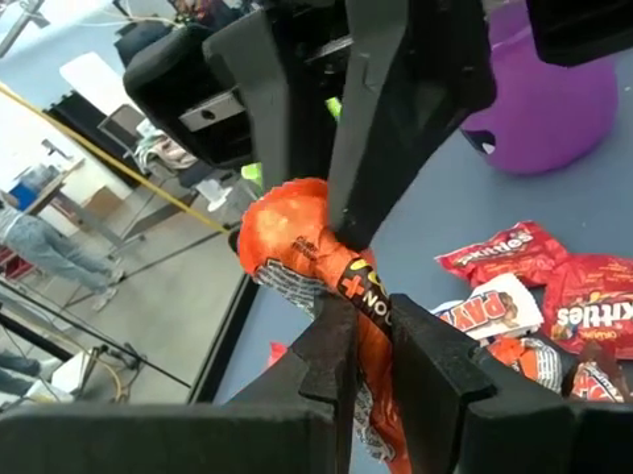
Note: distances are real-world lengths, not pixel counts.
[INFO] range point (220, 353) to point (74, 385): 2684mm
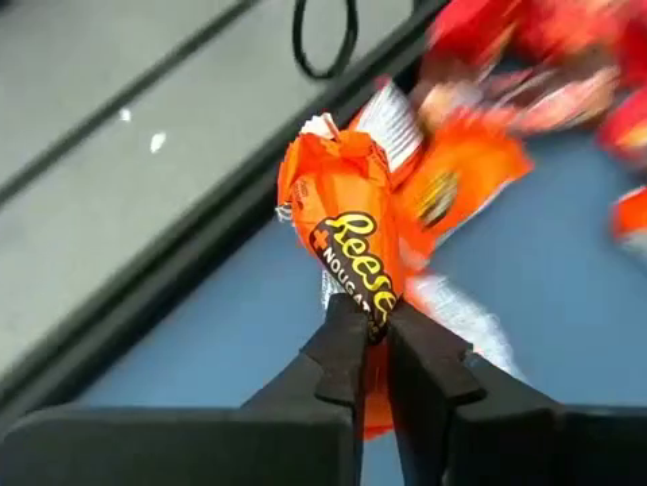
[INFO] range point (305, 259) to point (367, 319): 92mm
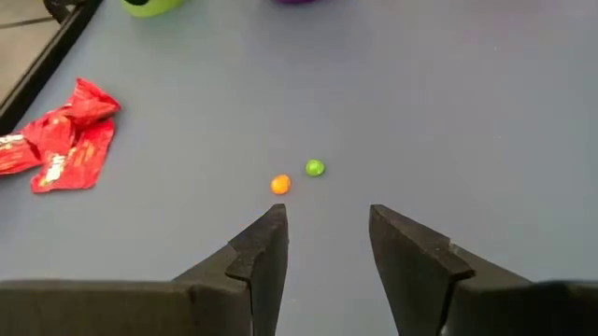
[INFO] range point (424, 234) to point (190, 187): 229mm
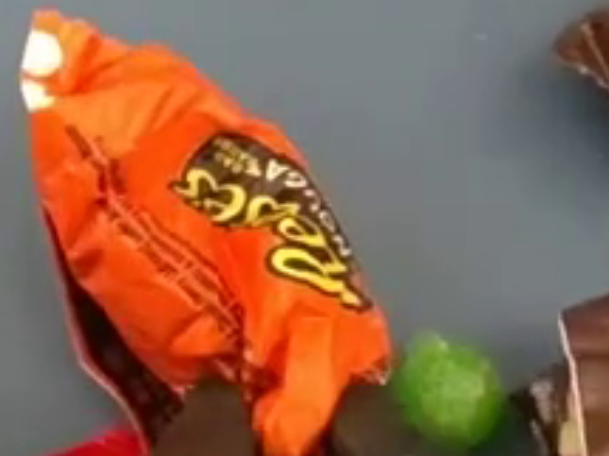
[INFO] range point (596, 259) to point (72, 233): 80mm
